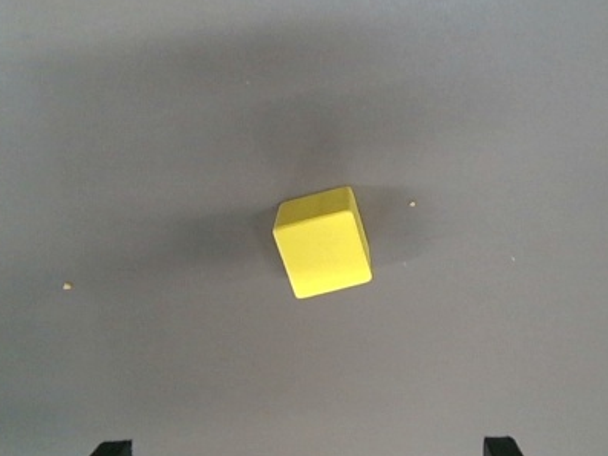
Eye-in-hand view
Which one is farther, camera-wise: pixel 155,259 or the block located at 325,245?
pixel 155,259

Checking: how far is pixel 357,0 from my camera right now?
about 13.7 inches

Which one is farther, camera-wise: pixel 138,416 or pixel 305,49?
pixel 138,416

Can you tell how far pixel 264,109 is from the camera?
about 14.8 inches

Based on this photo, what's the distance between the block located at 325,245 and pixel 138,416?
about 9.1 inches

please estimate depth for pixel 199,121
about 15.0 inches

For the log: distance between pixel 357,0 and pixel 305,49?
about 1.6 inches

